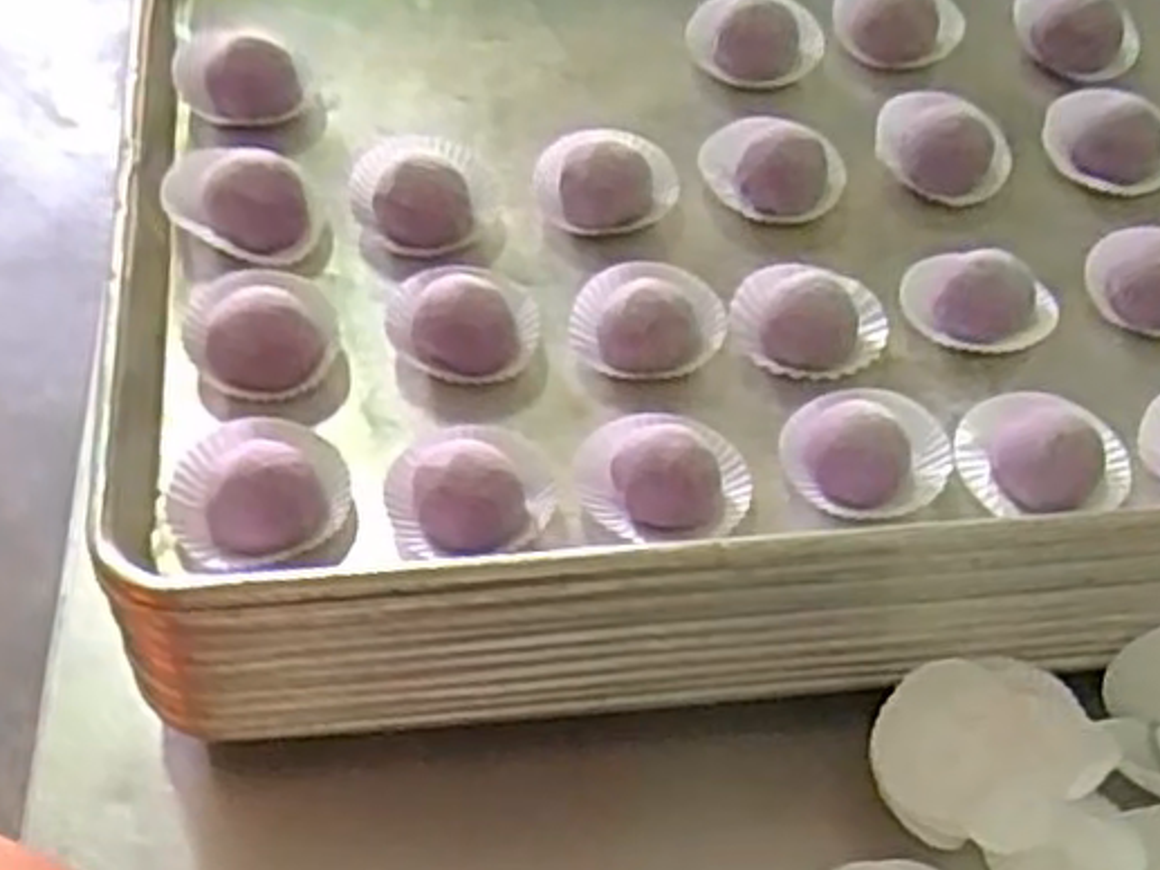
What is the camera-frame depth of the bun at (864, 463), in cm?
48.6
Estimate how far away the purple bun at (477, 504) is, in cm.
46.6
